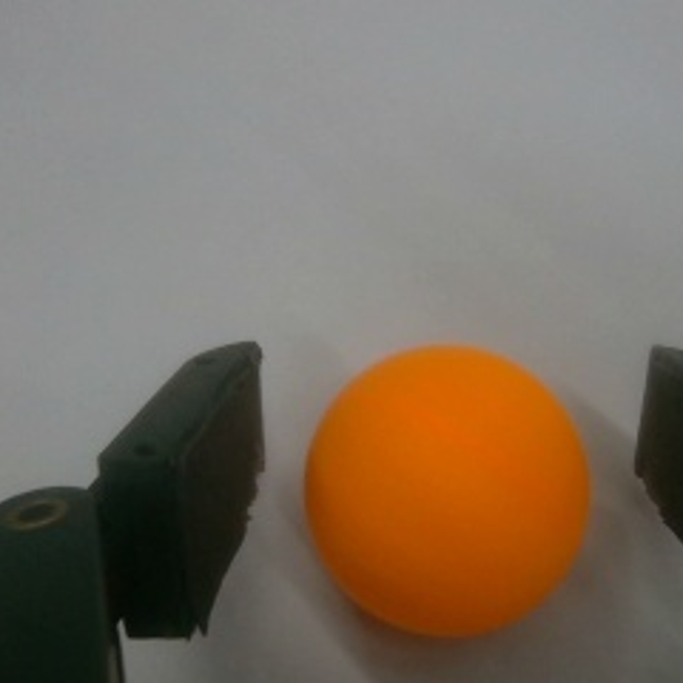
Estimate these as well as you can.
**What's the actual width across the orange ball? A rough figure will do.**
About 4 cm across.

